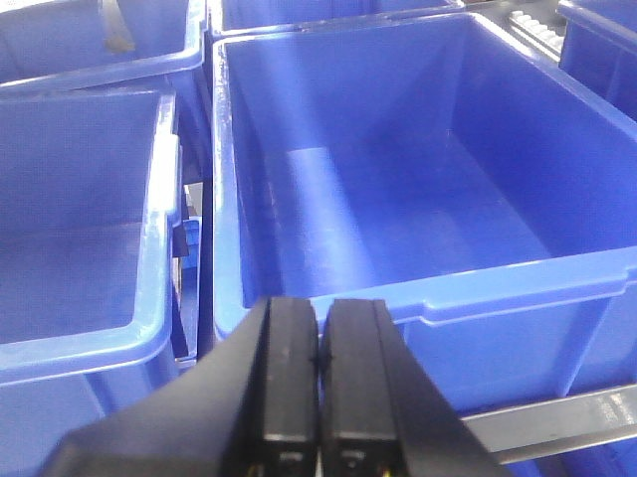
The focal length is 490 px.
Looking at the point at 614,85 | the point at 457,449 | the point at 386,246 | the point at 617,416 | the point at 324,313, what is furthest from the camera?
the point at 614,85

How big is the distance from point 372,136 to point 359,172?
0.280 ft

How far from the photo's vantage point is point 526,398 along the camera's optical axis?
391mm

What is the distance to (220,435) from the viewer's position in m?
0.064

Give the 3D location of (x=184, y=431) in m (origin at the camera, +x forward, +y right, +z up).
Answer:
(0.065, -0.016, -0.028)

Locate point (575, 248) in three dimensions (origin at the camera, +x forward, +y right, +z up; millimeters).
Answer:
(484, 262, -31)

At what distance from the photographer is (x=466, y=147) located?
0.701 metres

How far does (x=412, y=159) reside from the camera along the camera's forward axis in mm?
698

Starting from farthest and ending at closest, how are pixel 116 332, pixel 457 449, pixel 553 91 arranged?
pixel 553 91, pixel 116 332, pixel 457 449

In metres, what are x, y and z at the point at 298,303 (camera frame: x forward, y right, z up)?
(0.121, -0.002, -0.021)

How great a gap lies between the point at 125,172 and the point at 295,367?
0.534 metres

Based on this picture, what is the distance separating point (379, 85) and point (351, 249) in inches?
10.63

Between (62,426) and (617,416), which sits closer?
(62,426)

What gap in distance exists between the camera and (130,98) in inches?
21.10

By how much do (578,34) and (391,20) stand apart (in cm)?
24.3

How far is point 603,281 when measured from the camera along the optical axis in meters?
0.293

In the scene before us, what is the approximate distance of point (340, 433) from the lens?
74mm

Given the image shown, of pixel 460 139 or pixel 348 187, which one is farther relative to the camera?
pixel 460 139

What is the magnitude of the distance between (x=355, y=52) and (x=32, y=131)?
0.410 metres

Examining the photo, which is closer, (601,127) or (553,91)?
(601,127)

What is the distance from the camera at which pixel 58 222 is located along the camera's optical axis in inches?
23.78

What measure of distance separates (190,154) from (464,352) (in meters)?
0.408

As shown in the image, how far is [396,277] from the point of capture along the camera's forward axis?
0.518 meters
